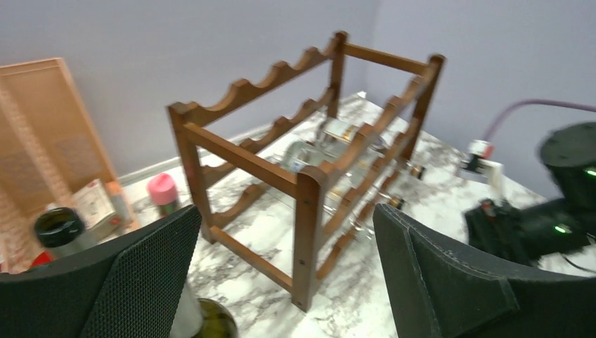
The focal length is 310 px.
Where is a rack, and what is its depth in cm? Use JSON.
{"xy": [193, 116], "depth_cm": 39.7}
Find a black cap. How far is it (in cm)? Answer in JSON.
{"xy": [58, 227], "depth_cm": 20.5}
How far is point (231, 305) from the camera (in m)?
0.462
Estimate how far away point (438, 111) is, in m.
0.848
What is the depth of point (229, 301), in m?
0.467
